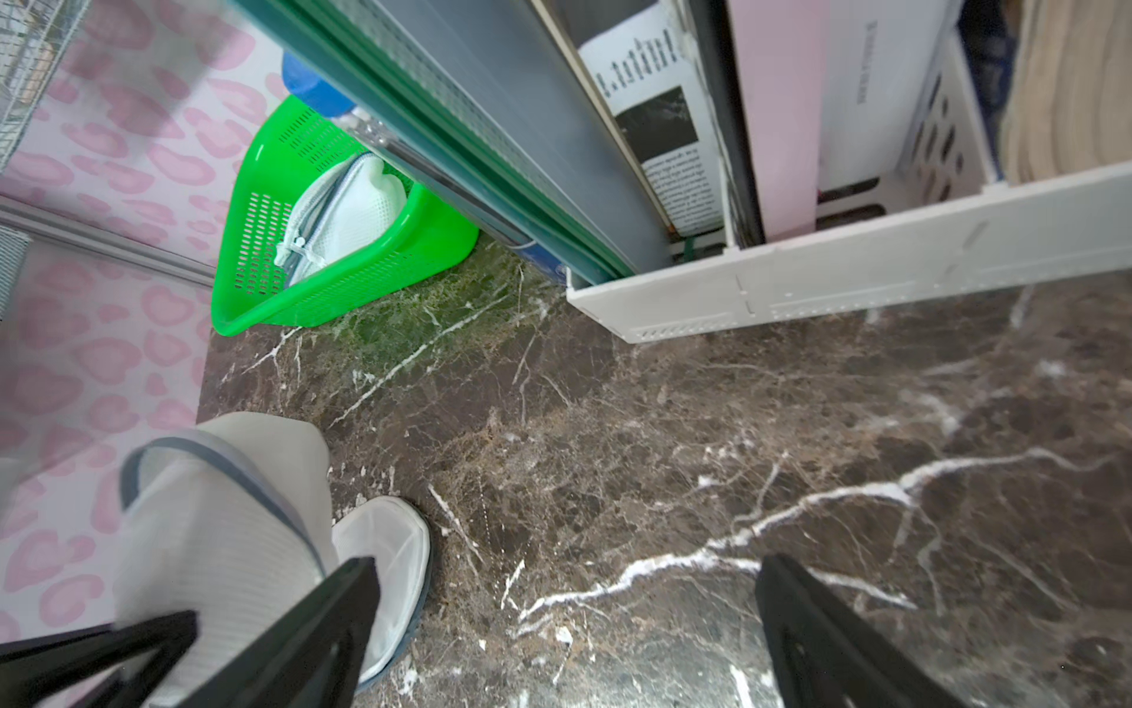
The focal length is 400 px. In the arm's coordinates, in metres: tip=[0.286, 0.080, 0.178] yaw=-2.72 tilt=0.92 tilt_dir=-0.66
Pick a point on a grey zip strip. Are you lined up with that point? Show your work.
Grey zip strip: at (198, 443)
Spot straight below the gripper: (714, 531)
Offset right in the picture ≈ -0.230 m
Offset up in the picture ≈ 0.041 m
Picture right, in the arm's axes = (cos(yaw), sin(yaw)) = (cos(-2.72), sin(-2.72)) = (-0.912, -0.409)
Picture up, in the arm's axes = (-sin(yaw), cos(yaw)) = (0.409, -0.912)
Move = offset right × picture right + offset up × picture up = -0.230 × (-0.912, -0.409) + 0.041 × (0.409, -0.912) = (0.227, 0.057) m
New position = tip + move = (0.286, 0.080) + (0.227, 0.057) = (0.513, 0.137) m
Length of the move = √(0.227² + 0.057²) = 0.234 m
Lined up (within 0.02 m)? 0.234 ≥ 0.02, so no
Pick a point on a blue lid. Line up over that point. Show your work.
Blue lid: at (332, 104)
Spot straight below the gripper: (714, 531)
Offset right in the picture ≈ -0.087 m
Offset up in the picture ≈ 0.155 m
Picture right, in the arm's axes = (cos(yaw), sin(yaw)) = (cos(-2.72), sin(-2.72)) = (-0.912, -0.409)
Picture up, in the arm's axes = (-sin(yaw), cos(yaw)) = (0.409, -0.912)
Move = offset right × picture right + offset up × picture up = -0.087 × (-0.912, -0.409) + 0.155 × (0.409, -0.912) = (0.143, -0.106) m
New position = tip + move = (0.286, 0.080) + (0.143, -0.106) = (0.429, -0.026) m
Length of the move = √(0.143² + (-0.106)²) = 0.178 m
Lined up before the move (within 0.02 m)? 0.178 ≥ 0.02, so no
